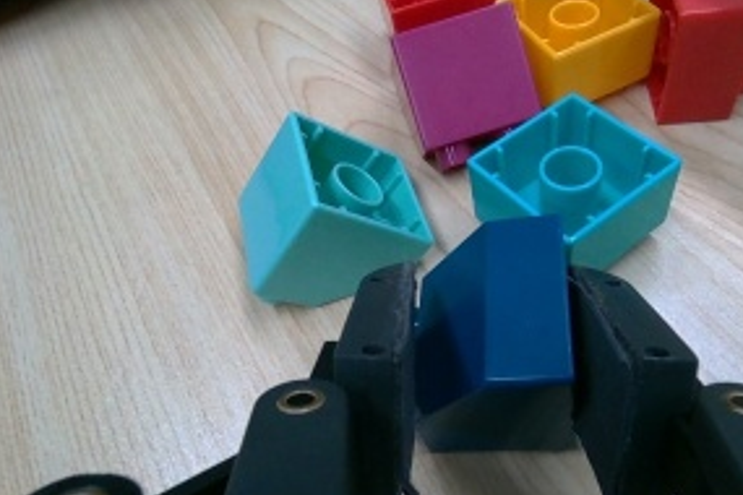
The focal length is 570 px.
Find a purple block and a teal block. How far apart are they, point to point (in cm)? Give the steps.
Purple block: at (462, 66), depth ≈ 13.8 cm
Teal block: at (337, 225), depth ≈ 11.4 cm
Gap across the image ≈ 4.9 cm
Depth gap = 13.8 - 11.4 = 2.4 cm
Total distance = sqrt(gap across the image^2 + depth gap^2) = sqrt(4.9^2 + 2.4^2) = 5.5 cm
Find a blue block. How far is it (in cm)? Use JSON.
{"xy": [574, 168], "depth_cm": 11.8}
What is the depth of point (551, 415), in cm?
8.2
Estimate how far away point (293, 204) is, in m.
0.116
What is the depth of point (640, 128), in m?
0.151
